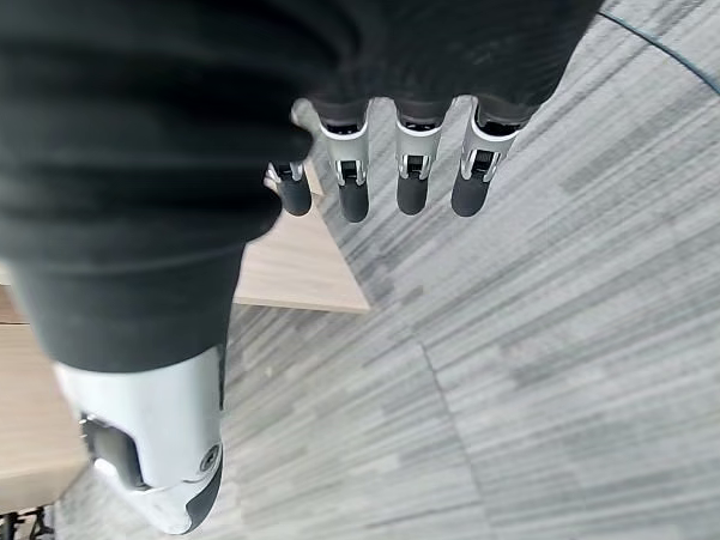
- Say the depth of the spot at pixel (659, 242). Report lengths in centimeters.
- ~56.8 cm.
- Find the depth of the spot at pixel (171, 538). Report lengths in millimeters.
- ~1482 mm.
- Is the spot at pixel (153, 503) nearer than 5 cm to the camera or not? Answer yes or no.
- No.
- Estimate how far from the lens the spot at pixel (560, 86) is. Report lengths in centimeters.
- ~68.3 cm.
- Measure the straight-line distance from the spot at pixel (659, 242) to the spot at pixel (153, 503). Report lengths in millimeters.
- ~687 mm.
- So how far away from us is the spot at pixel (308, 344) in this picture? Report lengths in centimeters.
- ~103.6 cm.
